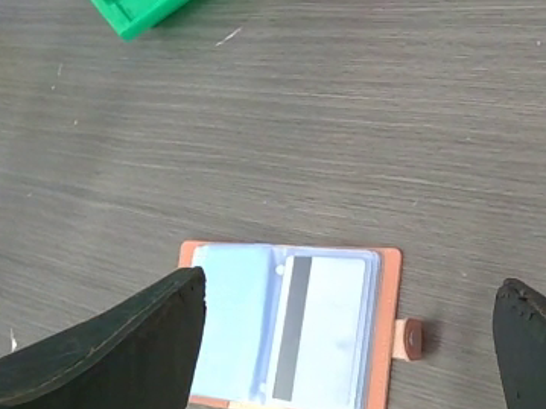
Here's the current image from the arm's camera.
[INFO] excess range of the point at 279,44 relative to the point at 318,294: 0.089 meters.
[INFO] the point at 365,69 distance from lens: 0.395 meters.
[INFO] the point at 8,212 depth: 0.545 meters.
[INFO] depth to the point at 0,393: 0.079 meters.
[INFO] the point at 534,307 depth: 0.113 meters.
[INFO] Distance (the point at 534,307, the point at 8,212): 0.514 meters.
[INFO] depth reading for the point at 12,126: 0.580 meters.
